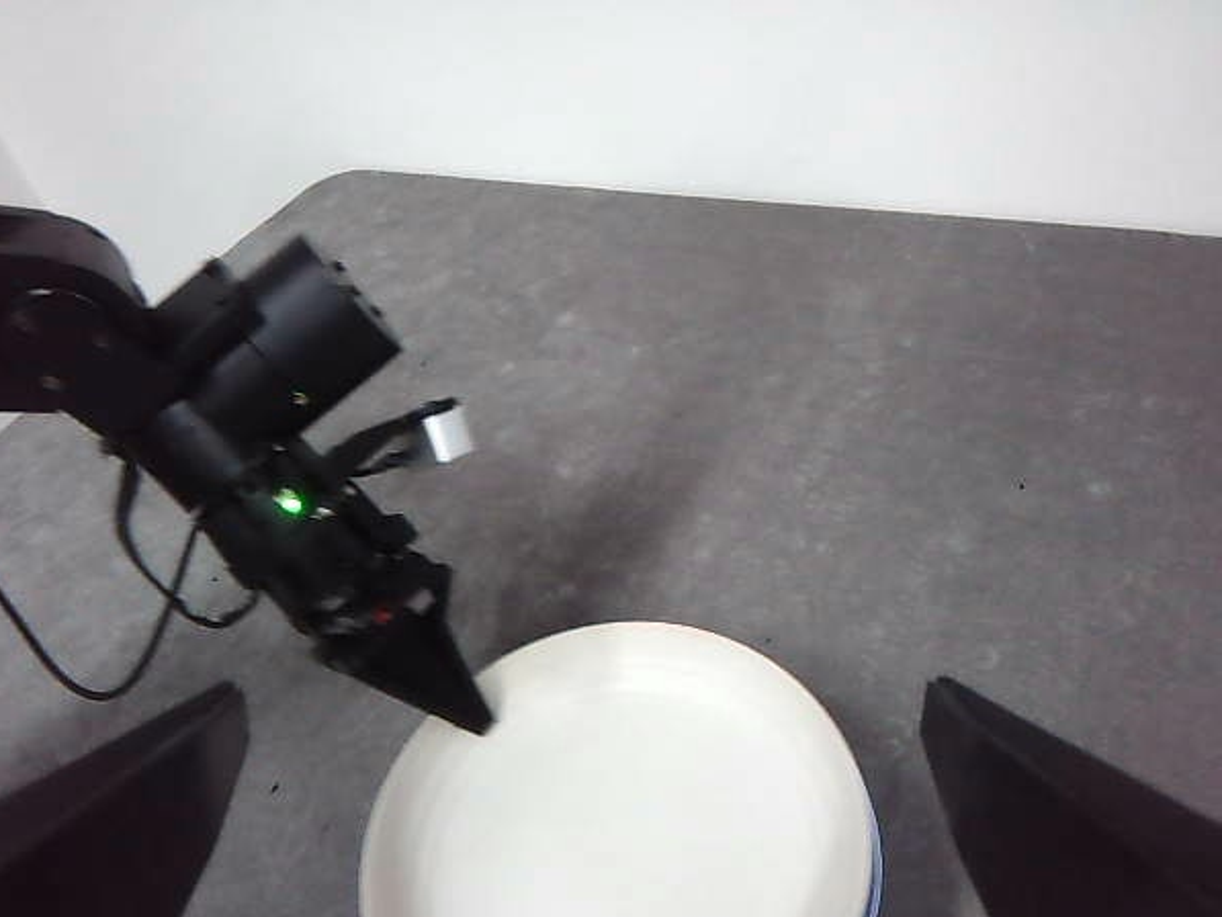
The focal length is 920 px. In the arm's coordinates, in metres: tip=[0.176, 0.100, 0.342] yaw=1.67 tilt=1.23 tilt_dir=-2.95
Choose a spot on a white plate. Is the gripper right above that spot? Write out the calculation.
White plate: pixel (619, 817)
Going straight down, the gripper lands: below the picture
Gap right in the picture ≈ -0.051 m
Gap up in the picture ≈ 0.139 m
Picture right, in the arm's axes = (cos(yaw), sin(yaw)) = (cos(1.67), sin(1.67)) = (-0.099, 0.995)
Picture up, in the arm's axes = (-sin(yaw), cos(yaw)) = (-0.995, -0.099)
Move = gap right × picture right + gap up × picture up = -0.051 × (-0.099, 0.995) + 0.139 × (-0.995, -0.099) = (-0.133, -0.065) m
Goal = tip + move = (0.176, 0.100) + (-0.133, -0.065) = (0.043, 0.035) m
Distance to move = √((-0.133)² + (-0.065)²) = 0.148 m
Lined up (within 0.02 m)? 0.148 ≥ 0.02, so no
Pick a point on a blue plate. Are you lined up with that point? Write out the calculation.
Blue plate: pixel (875, 893)
Going straight down, the gripper lands: below the picture
Gap right in the picture ≈ 0.049 m
Gap up in the picture ≈ 0.086 m
Picture right, in the arm's axes = (cos(yaw), sin(yaw)) = (cos(1.67), sin(1.67)) = (-0.099, 0.995)
Picture up, in the arm's axes = (-sin(yaw), cos(yaw)) = (-0.995, -0.099)
Move = gap right × picture right + gap up × picture up = 0.049 × (-0.099, 0.995) + 0.086 × (-0.995, -0.099) = (-0.090, 0.040) m
Goal = tip + move = (0.176, 0.100) + (-0.090, 0.040) = (0.086, 0.140) m
Distance to move = √((-0.090)² + 0.040²) = 0.098 m
Lined up (within 0.02 m)? 0.098 ≥ 0.02, so no
